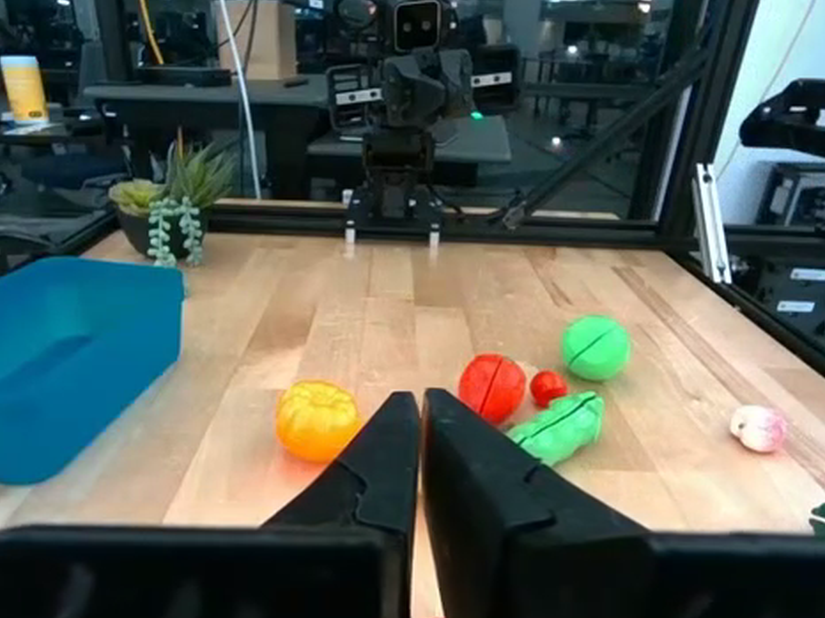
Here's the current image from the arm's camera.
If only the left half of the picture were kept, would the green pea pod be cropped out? Yes.
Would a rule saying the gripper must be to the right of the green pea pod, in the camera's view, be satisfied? No.
